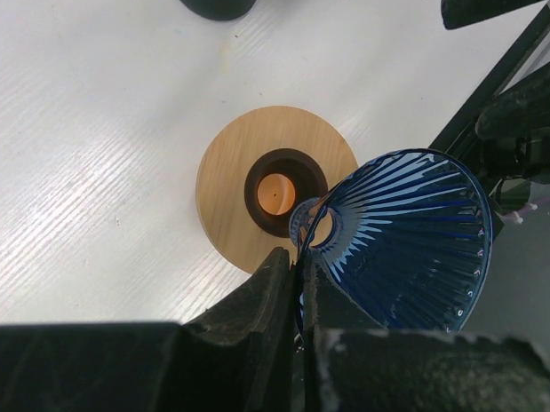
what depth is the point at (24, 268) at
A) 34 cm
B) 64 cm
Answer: A
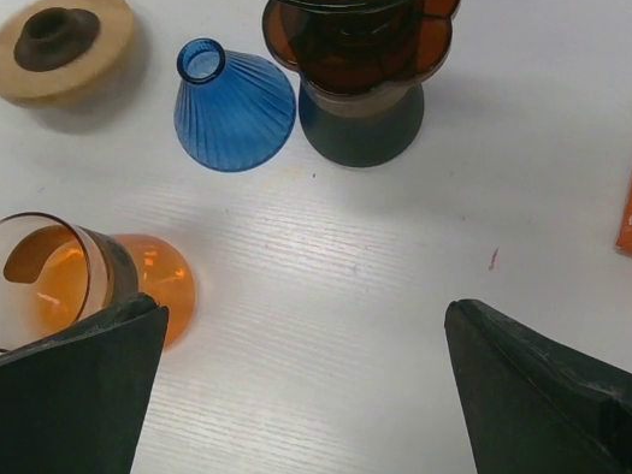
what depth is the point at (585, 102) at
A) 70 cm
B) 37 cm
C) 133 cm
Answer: B
